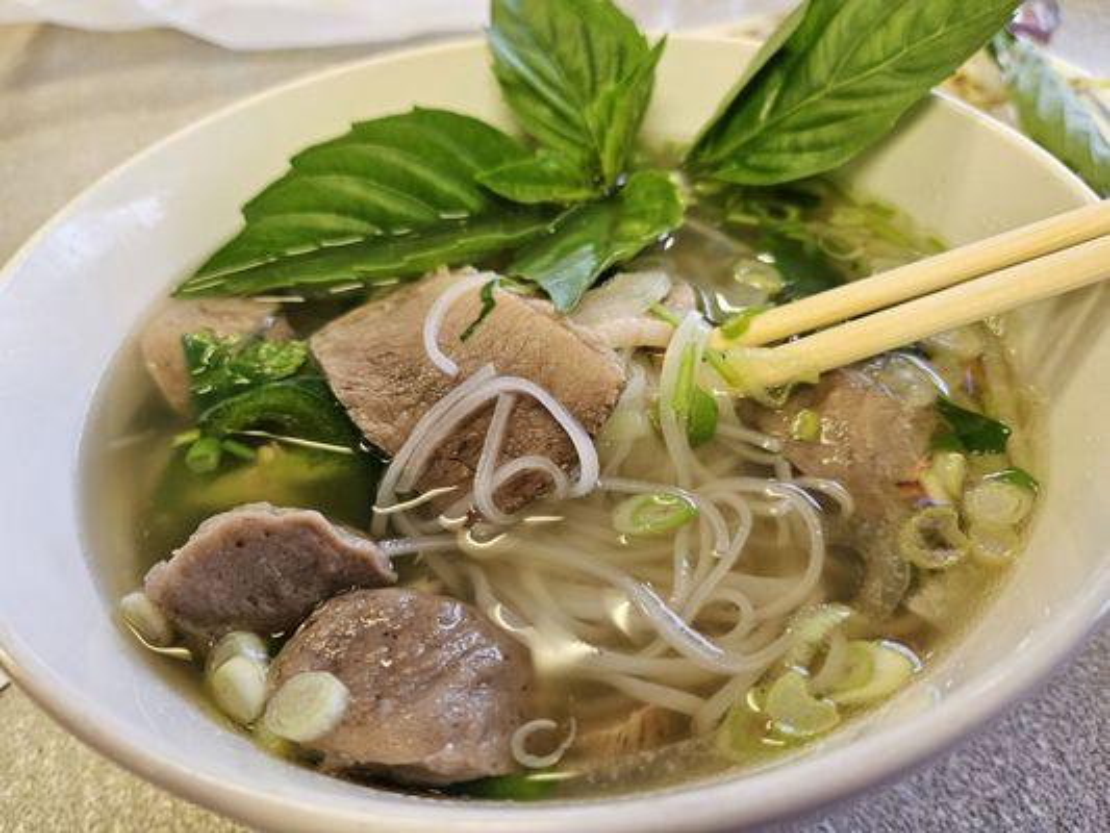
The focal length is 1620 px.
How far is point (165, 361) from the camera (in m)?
0.271
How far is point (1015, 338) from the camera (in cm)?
25.9
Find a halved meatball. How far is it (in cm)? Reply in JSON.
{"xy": [413, 686], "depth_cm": 22.1}
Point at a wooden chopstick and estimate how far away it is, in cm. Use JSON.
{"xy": [940, 311], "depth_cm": 24.1}
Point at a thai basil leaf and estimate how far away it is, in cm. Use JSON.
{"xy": [382, 259], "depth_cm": 28.3}
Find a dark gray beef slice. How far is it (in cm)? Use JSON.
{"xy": [500, 340], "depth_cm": 25.6}
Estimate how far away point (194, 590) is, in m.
0.230
